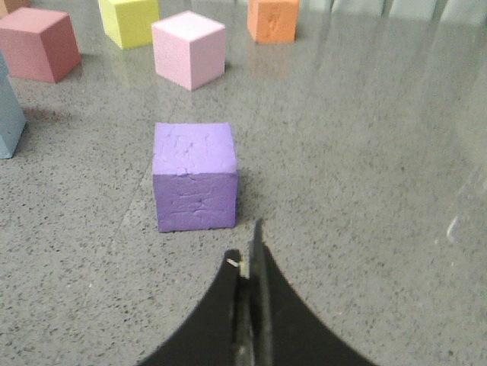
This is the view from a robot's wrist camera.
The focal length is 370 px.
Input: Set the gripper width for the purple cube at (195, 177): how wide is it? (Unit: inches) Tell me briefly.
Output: Edge to edge, the purple cube at (195, 177) spans 2.3 inches.
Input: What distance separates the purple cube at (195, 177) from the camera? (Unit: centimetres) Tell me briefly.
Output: The purple cube at (195, 177) appears at a camera distance of 25.6 centimetres.
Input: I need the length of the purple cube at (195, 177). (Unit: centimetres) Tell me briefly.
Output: Along its longest axis, the purple cube at (195, 177) measures 8.1 centimetres.
